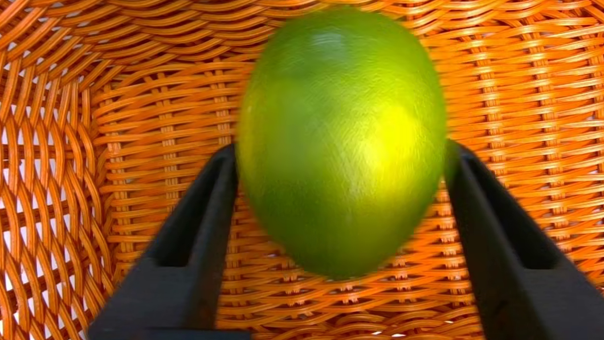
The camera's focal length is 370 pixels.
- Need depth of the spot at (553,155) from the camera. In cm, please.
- 17 cm
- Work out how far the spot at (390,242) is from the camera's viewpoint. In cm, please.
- 11 cm
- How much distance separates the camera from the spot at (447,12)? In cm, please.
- 15 cm
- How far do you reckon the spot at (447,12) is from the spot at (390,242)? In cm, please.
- 10 cm
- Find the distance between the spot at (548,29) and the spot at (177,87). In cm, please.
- 17 cm
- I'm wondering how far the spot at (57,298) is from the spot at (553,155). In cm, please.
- 22 cm
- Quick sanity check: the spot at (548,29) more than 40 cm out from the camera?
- No
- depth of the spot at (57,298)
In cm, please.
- 15 cm
